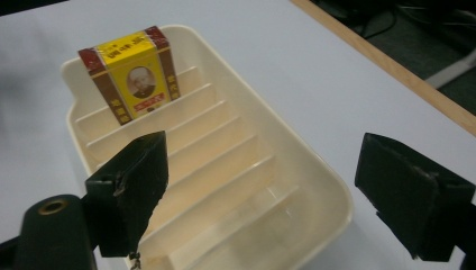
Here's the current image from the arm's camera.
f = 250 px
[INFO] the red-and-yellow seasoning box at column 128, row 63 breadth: 57 mm
